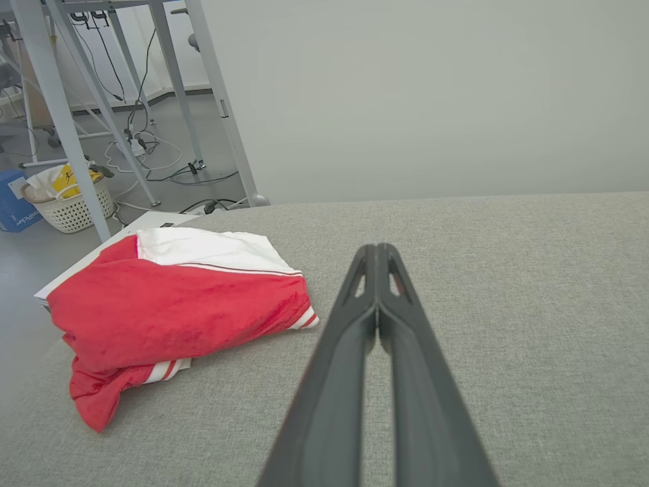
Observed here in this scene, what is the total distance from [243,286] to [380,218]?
196 millimetres

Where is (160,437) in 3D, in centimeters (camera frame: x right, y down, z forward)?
(-11.4, 13.6, 24.6)

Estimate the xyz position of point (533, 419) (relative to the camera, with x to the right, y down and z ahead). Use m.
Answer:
(0.135, 0.115, 0.200)

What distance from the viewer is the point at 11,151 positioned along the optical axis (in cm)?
226.4

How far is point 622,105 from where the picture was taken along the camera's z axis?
49.9 centimetres

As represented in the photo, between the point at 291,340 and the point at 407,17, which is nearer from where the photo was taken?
the point at 291,340

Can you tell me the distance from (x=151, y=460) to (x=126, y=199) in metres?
1.45

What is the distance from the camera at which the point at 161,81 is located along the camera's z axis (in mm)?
2920

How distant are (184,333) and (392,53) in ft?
1.73

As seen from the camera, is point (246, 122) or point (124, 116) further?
point (124, 116)

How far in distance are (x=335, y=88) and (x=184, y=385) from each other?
52.7 cm

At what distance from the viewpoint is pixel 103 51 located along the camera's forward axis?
2.45 m

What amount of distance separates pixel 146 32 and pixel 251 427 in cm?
334.7

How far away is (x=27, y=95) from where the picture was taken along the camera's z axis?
2027 mm

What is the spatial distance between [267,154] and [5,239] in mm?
1322

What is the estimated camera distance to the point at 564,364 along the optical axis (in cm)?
22.1

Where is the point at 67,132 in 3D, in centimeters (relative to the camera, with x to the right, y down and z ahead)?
(-68.0, -29.6, 92.8)

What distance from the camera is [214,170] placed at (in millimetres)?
1623

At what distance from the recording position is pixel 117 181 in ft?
5.38

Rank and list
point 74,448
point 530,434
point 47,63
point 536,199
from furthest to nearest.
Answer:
point 47,63 > point 536,199 > point 74,448 > point 530,434

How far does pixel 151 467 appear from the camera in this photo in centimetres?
23.1

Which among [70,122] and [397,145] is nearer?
[397,145]

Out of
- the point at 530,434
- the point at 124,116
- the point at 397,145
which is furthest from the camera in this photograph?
the point at 124,116
